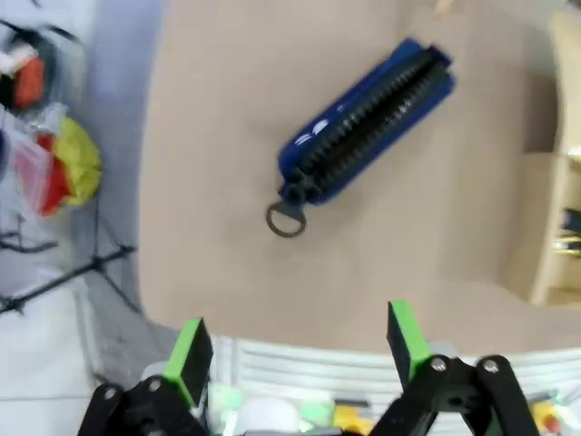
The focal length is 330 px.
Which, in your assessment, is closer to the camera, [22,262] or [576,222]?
[576,222]

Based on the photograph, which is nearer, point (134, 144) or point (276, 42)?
point (276, 42)

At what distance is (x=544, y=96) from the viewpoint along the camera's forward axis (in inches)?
13.84

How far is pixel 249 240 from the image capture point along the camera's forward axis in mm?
397

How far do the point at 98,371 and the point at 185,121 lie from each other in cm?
175.8

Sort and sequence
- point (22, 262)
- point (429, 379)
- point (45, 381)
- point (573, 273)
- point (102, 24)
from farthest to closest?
point (22, 262) → point (102, 24) → point (45, 381) → point (573, 273) → point (429, 379)

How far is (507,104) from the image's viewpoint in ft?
1.172

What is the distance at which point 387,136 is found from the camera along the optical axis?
28.0 cm

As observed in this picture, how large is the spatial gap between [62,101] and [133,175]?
564 mm

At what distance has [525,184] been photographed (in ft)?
1.140

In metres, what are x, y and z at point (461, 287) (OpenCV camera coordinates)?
(0.229, 0.087, 0.397)

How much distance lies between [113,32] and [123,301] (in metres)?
1.266

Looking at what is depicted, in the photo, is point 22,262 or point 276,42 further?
point 22,262

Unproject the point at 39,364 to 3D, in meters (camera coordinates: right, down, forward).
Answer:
(-1.075, 0.604, 1.010)

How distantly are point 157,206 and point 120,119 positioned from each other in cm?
109.6

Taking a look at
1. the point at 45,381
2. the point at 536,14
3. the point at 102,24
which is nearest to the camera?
the point at 536,14

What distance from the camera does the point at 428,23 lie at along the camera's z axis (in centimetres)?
34.4

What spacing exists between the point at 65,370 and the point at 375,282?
5.025 ft

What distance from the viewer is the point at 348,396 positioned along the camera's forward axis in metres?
0.577

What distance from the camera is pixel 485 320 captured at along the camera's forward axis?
0.402m

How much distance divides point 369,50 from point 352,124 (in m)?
0.159

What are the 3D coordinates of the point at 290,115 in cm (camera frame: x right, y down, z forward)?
(-0.2, -12.5, 37.0)

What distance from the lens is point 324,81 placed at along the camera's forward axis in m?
0.362
